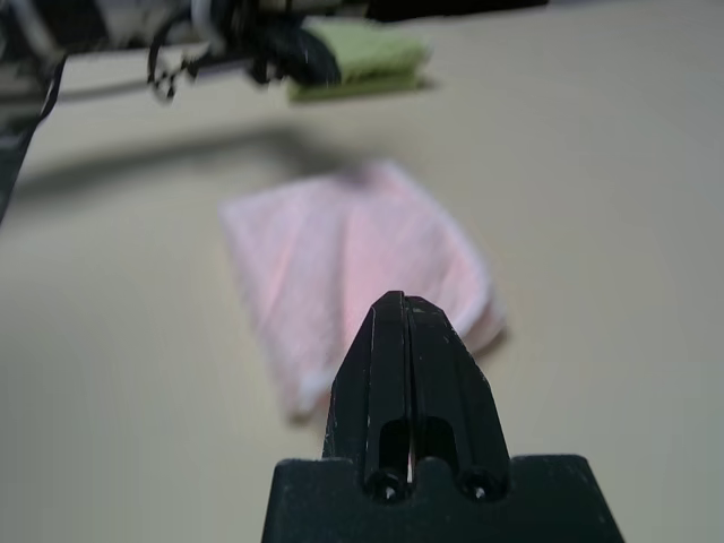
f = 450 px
| depth at the spot at (364, 114) | 440 mm. |
| camera-nearest of the spot at (312, 484) and the spot at (41, 505) | The spot at (312, 484). |
| the spot at (346, 447)–the spot at (444, 268) distance | 172 mm. |
| depth of the spot at (301, 146) | 390 mm. |
| camera-to-spot at (446, 395) distance | 82 mm. |
